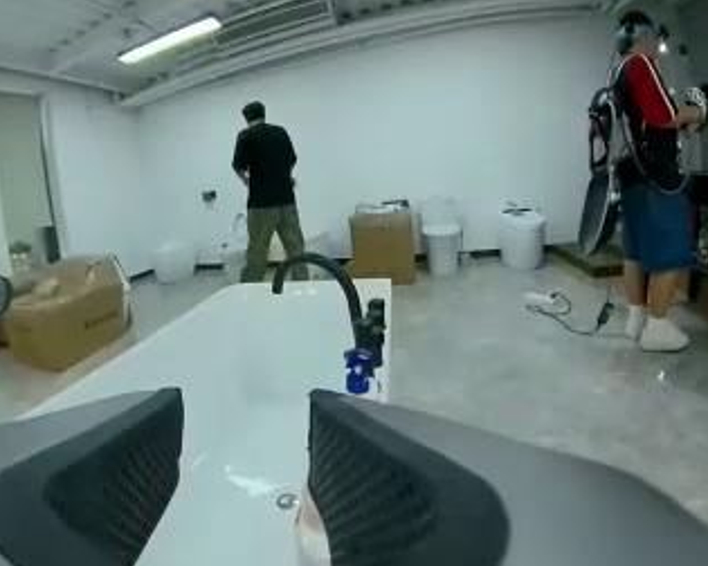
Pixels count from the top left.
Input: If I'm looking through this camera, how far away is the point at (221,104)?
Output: Estimated at 3.509 meters.
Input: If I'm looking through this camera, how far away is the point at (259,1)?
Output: Estimated at 2.410 meters.
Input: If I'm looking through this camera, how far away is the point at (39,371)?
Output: Estimated at 1.614 meters.
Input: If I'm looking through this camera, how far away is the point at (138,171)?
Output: Estimated at 3.772 meters.
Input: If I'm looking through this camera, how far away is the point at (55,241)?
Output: Estimated at 2.737 meters.
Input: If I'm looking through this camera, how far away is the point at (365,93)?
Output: Estimated at 3.363 meters.
